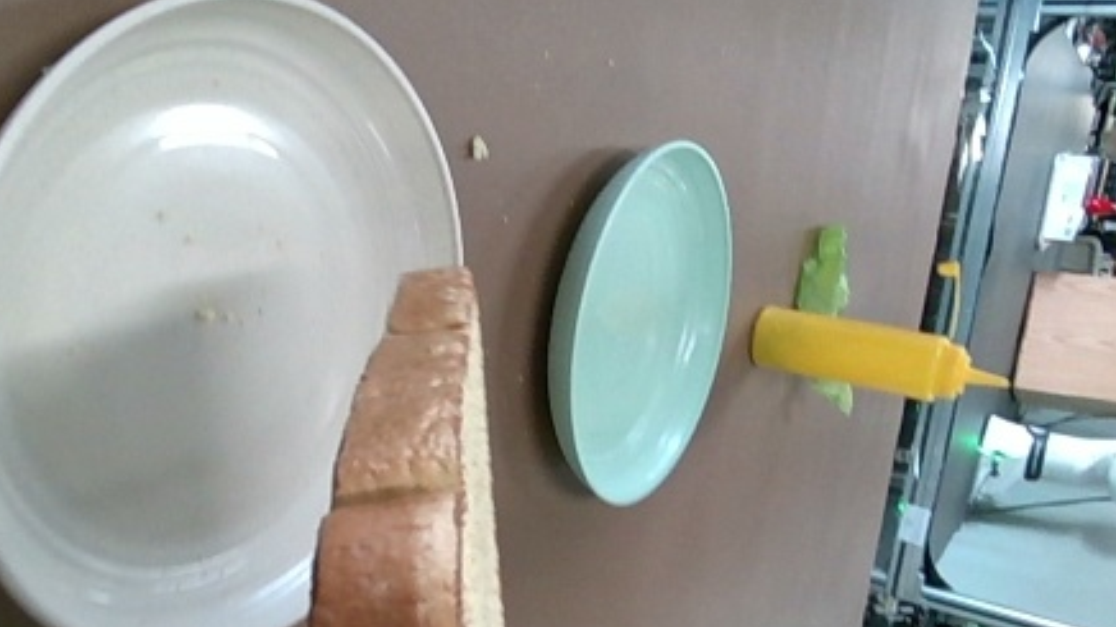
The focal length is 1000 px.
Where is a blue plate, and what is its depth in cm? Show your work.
Position in the image: (641, 310)
Endpoints: (609, 500), (668, 144)
Apparent size = sqrt((668 - 609)**2 + (500 - 144)**2) = 361 px
Actual size ~ 19.5 cm
Depth = focal length * actual size / apparent size = 1000 * 19.5 / 361 = 54.0 cm
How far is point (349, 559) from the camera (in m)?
0.113
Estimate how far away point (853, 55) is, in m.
0.858
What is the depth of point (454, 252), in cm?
37.6
